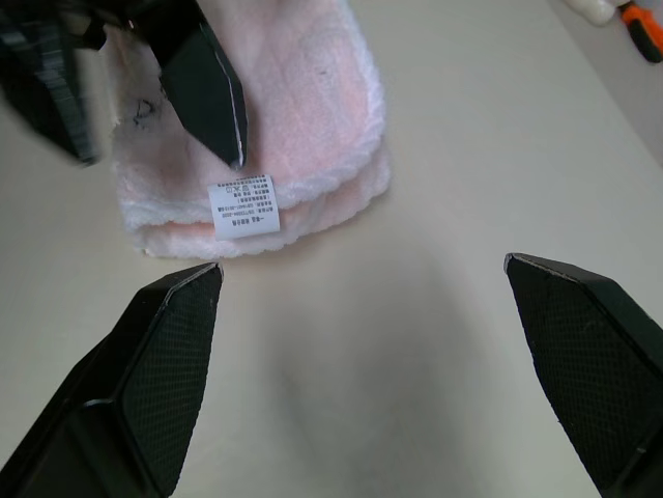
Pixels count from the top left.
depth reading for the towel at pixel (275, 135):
207 millimetres
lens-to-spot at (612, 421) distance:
65 millimetres
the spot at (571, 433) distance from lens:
77 millimetres
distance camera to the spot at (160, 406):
66 millimetres
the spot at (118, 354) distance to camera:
61 millimetres
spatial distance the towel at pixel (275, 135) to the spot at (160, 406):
163 millimetres
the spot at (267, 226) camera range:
173 millimetres
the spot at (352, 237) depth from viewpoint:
220 millimetres
